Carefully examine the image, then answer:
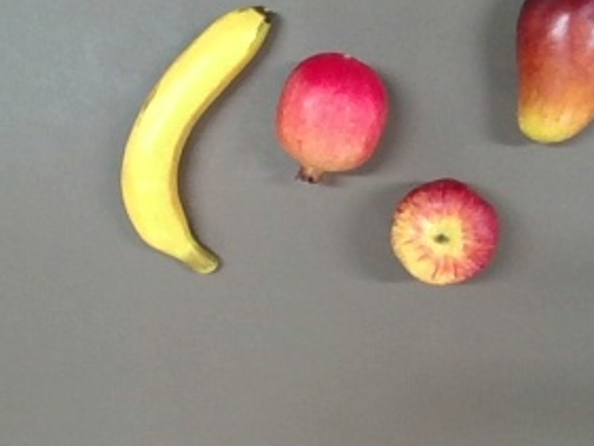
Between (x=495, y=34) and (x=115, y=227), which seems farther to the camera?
(x=115, y=227)

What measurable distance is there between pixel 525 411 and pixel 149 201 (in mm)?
323

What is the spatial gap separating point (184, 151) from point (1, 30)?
0.525 ft

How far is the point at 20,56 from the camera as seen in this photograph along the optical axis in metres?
0.626

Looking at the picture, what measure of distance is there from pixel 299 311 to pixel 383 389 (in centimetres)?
8.9

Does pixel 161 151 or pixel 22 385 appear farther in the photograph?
pixel 22 385

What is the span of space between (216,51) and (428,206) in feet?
0.584

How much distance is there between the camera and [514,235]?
1.976ft

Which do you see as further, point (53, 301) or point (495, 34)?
point (53, 301)

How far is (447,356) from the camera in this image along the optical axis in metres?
0.616

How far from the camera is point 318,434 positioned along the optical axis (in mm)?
632

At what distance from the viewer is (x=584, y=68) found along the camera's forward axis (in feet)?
1.750

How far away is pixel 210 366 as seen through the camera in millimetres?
635

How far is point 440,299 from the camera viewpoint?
2.009ft

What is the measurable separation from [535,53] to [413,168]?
11.7 cm

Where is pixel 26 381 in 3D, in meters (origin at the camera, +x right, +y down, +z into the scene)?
(-0.216, 0.128, 0.652)

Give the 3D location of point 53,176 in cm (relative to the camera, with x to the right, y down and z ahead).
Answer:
(-18.3, -3.3, 63.3)

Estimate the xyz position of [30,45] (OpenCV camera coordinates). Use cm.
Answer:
(-19.5, -12.8, 62.5)

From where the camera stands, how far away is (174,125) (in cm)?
58.3

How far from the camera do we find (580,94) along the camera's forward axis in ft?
1.765

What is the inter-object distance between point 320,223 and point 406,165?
3.00 inches
